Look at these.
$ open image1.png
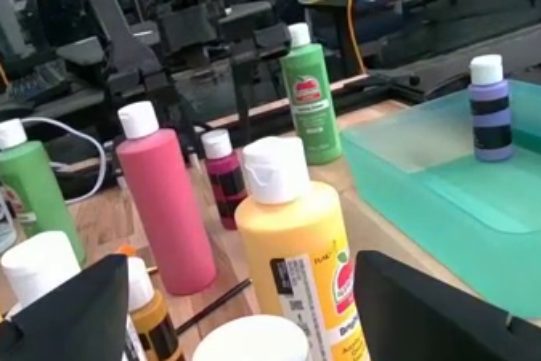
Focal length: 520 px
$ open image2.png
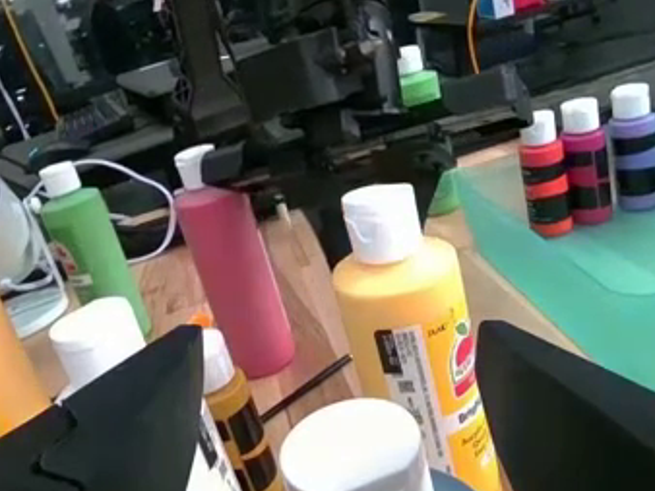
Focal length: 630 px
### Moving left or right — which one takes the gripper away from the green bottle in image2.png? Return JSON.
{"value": "right"}

